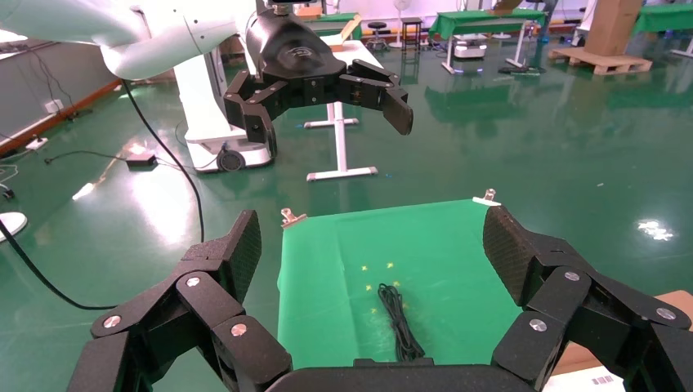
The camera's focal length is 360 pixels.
**Question:** Which sits in front relative to the camera, the spot at (149, 326) or the spot at (510, 362)?
**Answer:** The spot at (510, 362) is closer.

**Question:** Give the depth of the spot at (590, 326) relative to the camera. Roughly is fine.
**Answer:** The spot at (590, 326) sits about 9 centimeters away.

**Question:** I need to know if the spot at (158, 309) is closer than 20 centimeters to the camera. (Y/N)
**Answer:** Y

**Question:** Along the viewing direction, how far away is the spot at (623, 359)? Roughly is fine.
**Answer:** 9 centimeters, roughly.

**Question:** From the camera's point of view, is the spot at (100, 353) more than 20 centimeters away? (Y/N)
**Answer:** N

